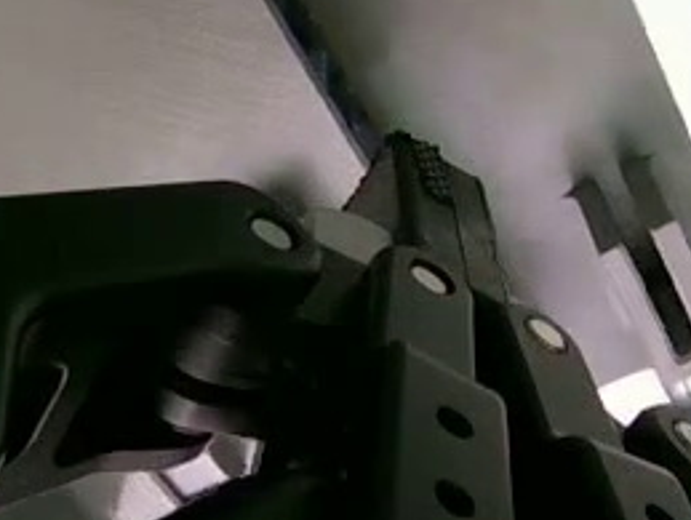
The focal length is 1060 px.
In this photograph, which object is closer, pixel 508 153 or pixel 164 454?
pixel 164 454

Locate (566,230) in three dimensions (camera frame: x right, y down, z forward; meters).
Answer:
(0.045, -0.006, 0.214)

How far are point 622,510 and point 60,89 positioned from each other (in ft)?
0.466

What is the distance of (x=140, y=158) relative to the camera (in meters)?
0.207

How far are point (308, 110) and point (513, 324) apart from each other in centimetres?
8.6

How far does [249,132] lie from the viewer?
0.204m

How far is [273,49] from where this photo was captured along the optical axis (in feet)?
0.643

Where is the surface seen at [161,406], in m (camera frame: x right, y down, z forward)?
(-0.019, 0.015, 0.111)

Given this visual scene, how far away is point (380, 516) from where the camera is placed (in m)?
0.080

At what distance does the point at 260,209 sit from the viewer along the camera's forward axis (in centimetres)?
12.2

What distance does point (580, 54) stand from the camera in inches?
7.70

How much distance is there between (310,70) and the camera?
0.558 feet

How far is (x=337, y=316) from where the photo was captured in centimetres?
11.9

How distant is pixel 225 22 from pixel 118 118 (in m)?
0.029

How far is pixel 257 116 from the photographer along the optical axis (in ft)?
0.664

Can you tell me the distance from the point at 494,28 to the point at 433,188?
0.052 m

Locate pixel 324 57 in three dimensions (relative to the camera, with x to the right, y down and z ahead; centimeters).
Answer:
(-0.4, -3.5, 18.2)

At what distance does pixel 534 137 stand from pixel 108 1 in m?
0.083

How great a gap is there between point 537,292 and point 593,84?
46 mm
